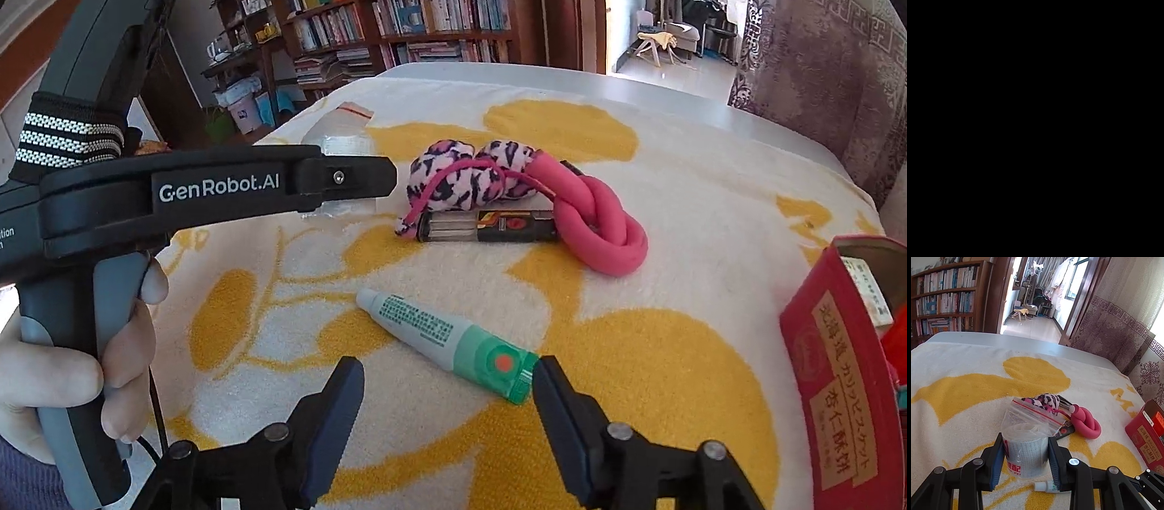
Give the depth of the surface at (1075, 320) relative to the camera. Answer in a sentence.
The distance from the camera to the surface at (1075, 320) is 1.16 meters.
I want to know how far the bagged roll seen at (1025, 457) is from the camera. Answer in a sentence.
The camera is separated from the bagged roll seen at (1025, 457) by 0.09 meters.
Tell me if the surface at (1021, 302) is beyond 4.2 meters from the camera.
no
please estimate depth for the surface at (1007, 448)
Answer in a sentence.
The depth at the surface at (1007, 448) is 0.09 meters.
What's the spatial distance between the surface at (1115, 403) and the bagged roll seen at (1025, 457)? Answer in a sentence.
From the surface at (1115, 403) to the bagged roll seen at (1025, 457) it is 0.31 meters.
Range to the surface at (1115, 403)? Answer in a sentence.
The surface at (1115, 403) appears at a camera distance of 0.31 meters.
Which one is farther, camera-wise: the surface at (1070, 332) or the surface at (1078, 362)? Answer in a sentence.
From the camera's viewpoint, the farther of the surface at (1070, 332) and the surface at (1078, 362) is the surface at (1070, 332).
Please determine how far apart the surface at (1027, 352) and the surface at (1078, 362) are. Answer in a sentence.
Between the surface at (1027, 352) and the surface at (1078, 362), the distance is 0.17 meters.
